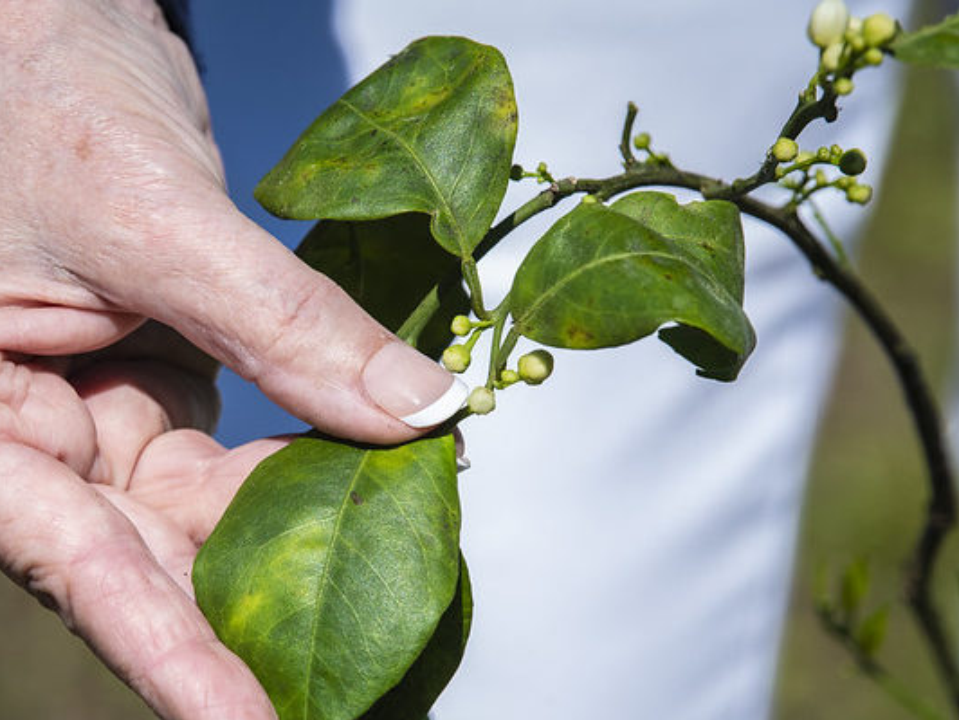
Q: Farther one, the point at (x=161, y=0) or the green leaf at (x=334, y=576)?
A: The point at (x=161, y=0).
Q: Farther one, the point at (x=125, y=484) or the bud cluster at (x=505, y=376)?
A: The point at (x=125, y=484).
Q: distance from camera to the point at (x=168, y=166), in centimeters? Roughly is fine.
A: 41 cm.
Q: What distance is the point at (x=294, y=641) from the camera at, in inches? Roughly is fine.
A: 14 in.
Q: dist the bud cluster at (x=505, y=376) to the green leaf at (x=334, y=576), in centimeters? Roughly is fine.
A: 5 cm.
